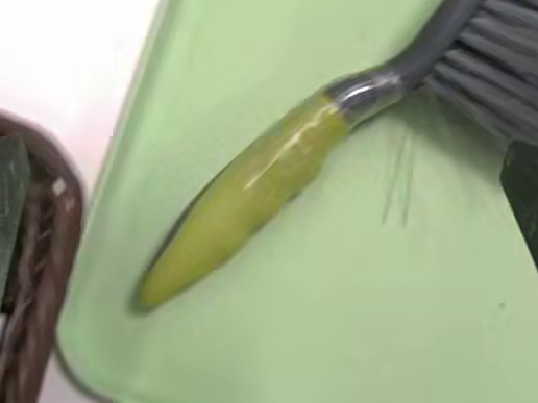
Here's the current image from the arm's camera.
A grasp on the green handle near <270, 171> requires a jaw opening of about 2.8 centimetres.
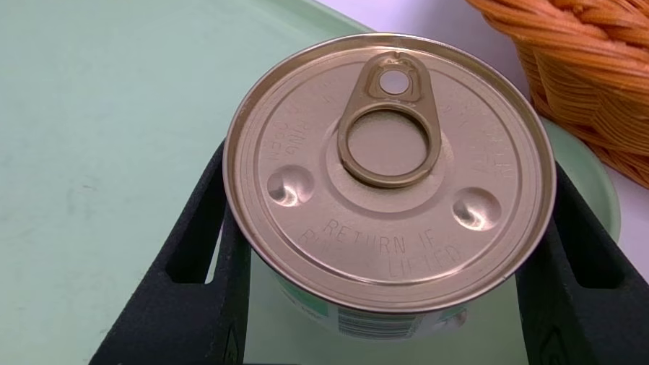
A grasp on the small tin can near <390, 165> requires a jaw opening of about 6.5 centimetres.
